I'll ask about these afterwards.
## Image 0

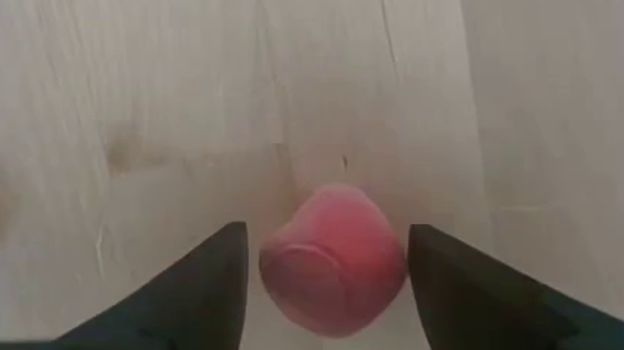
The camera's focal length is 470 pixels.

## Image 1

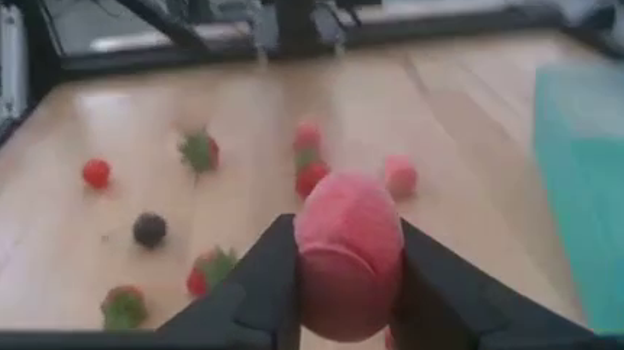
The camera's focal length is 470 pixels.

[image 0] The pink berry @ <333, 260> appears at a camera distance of 9.8 cm.
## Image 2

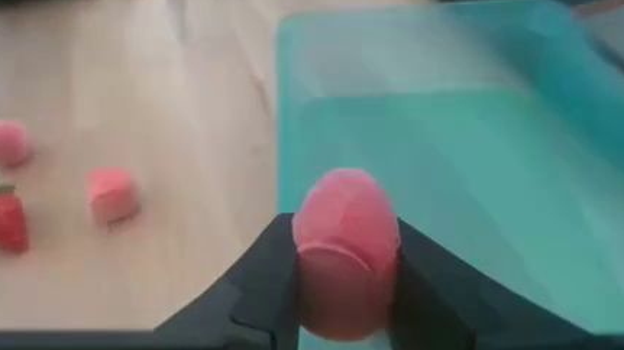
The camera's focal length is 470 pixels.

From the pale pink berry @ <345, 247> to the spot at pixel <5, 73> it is 42.6 cm.
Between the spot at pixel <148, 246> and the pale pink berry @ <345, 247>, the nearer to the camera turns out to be the pale pink berry @ <345, 247>.
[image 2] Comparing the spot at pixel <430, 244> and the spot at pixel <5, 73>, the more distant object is the spot at pixel <5, 73>.
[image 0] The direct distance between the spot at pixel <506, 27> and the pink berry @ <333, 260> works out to 6.9 cm.
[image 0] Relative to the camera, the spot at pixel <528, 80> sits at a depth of 11.4 cm.
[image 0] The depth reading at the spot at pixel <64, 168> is 11.9 cm.
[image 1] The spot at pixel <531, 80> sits 54.4 cm from the camera.
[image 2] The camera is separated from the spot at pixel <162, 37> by 42.0 cm.
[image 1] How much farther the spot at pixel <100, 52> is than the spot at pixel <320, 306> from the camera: 60.0 cm.
